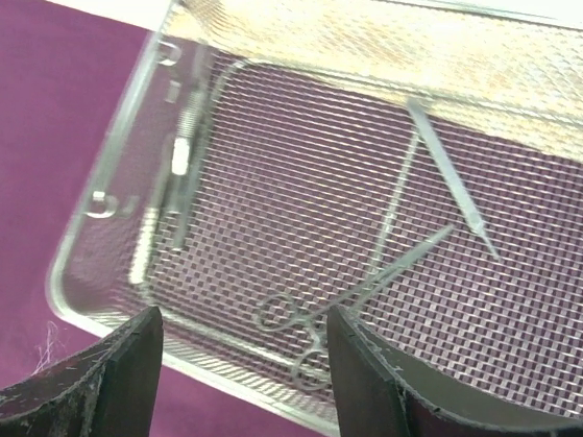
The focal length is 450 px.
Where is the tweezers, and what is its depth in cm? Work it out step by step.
Position in the image: (453, 183)
Opposite edges: (410, 99), (494, 259)
Size in the image = √((494 - 410)² + (259 - 99)²) = 181 px
Actual size ≈ 12.4 cm
Depth = focal length × actual size / size in the image = 450 × 12.4 / 181 = 30.8 cm
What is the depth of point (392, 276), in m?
0.29
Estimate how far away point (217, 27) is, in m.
0.35
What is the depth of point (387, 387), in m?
0.08
